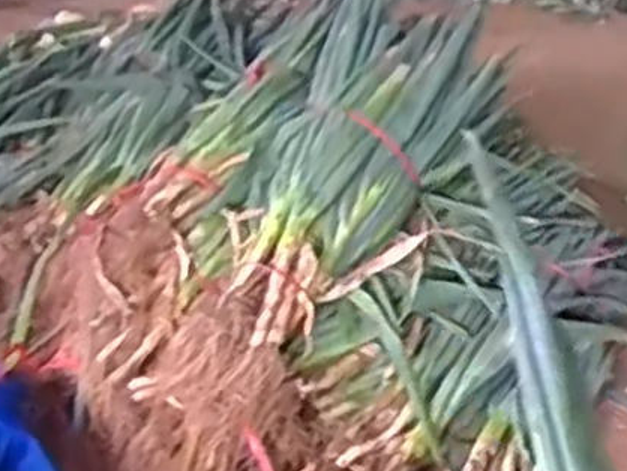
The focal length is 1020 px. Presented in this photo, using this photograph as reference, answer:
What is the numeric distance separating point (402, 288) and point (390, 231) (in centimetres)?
10.1

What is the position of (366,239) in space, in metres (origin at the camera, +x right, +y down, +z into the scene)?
(0.090, 0.007, 1.734)

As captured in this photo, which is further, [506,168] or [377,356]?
[506,168]

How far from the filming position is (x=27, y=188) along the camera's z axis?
2029 millimetres

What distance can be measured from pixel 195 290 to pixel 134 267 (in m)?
0.11

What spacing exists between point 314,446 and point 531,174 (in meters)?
0.67

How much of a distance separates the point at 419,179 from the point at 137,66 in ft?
2.32

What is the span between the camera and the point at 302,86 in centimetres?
190.0

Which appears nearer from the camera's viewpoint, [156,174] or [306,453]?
[306,453]

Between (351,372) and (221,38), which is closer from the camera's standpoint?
(351,372)

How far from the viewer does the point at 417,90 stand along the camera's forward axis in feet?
5.86

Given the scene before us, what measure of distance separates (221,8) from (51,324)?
78.6cm

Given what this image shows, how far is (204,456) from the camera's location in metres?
1.56

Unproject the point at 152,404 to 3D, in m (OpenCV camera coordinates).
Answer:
(-0.257, 0.269, 1.607)

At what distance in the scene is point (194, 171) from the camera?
6.017 ft

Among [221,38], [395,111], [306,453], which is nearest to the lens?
[306,453]

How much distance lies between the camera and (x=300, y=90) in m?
1.88

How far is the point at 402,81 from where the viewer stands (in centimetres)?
179.1

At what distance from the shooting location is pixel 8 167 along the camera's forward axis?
81.34 inches

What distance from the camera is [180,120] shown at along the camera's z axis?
2.00 m

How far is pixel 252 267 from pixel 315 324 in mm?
138

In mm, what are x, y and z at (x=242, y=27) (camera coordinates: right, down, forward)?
(-154, -446, 2228)

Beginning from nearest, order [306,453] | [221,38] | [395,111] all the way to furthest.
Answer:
[306,453] < [395,111] < [221,38]
